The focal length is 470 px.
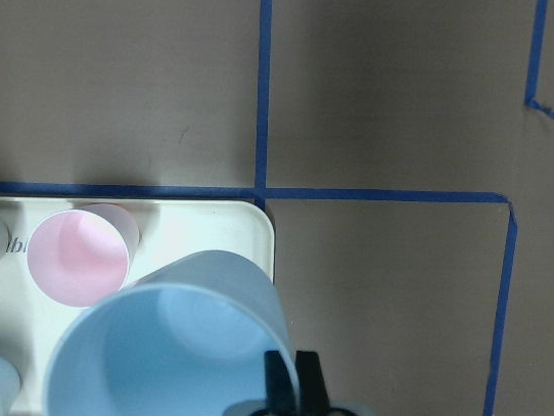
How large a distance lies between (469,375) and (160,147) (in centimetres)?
37.6

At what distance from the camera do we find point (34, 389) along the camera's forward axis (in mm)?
450

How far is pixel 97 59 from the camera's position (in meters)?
0.403

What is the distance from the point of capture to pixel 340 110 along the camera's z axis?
42.5 cm

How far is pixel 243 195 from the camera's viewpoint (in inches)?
17.08

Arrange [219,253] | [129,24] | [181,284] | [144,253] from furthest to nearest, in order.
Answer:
[144,253], [129,24], [219,253], [181,284]

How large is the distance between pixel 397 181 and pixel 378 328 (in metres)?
0.145

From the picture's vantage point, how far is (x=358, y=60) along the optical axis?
41.8 centimetres

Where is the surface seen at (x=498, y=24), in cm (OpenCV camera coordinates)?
(19.3, -16.1, 42.0)

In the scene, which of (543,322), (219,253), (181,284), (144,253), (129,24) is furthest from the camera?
(543,322)

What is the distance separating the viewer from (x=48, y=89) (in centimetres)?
40.4

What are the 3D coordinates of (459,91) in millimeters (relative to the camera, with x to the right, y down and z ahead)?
(163, -104, 429)

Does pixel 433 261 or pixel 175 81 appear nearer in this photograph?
pixel 175 81

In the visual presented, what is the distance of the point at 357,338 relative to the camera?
467 mm

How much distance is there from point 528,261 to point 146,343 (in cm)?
39.8

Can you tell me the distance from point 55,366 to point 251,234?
295 millimetres

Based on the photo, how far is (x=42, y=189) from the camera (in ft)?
1.377

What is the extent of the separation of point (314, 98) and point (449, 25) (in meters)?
0.132

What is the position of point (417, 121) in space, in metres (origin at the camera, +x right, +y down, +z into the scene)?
(0.126, -0.078, 0.432)

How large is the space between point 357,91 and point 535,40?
0.534ft

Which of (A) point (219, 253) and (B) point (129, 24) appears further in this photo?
(B) point (129, 24)

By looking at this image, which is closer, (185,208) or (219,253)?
(219,253)

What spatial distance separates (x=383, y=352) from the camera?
47.1 centimetres
